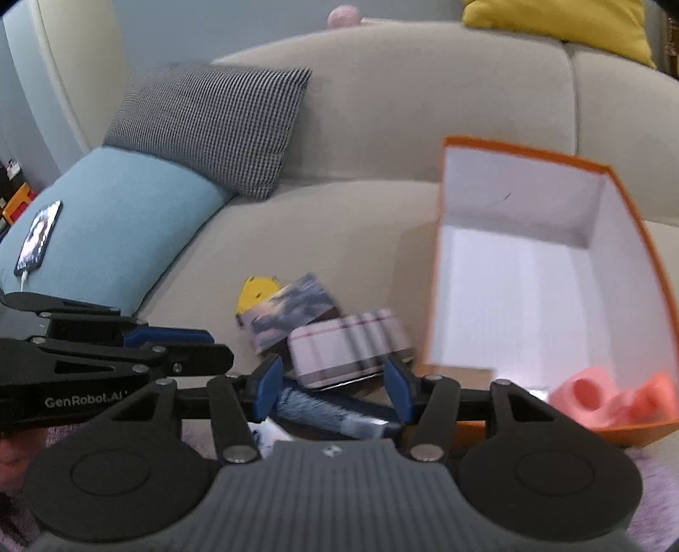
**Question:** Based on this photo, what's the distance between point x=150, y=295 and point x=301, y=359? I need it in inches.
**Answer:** 11.8 inches

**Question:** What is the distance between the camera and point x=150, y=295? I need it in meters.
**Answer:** 0.410 meters

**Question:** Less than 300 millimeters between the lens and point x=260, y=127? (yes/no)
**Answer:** no

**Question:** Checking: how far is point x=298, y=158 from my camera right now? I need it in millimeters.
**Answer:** 553 millimeters

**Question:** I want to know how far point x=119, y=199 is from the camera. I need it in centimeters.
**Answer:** 41.9 centimeters

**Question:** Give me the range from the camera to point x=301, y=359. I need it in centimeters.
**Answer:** 25.0 centimeters

